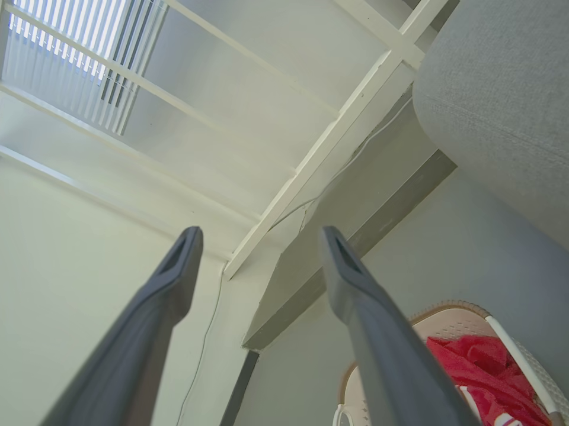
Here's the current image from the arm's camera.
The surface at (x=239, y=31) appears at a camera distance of 0.802 metres.
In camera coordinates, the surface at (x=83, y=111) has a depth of 0.810 metres.
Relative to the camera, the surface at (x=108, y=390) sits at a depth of 0.052 metres.
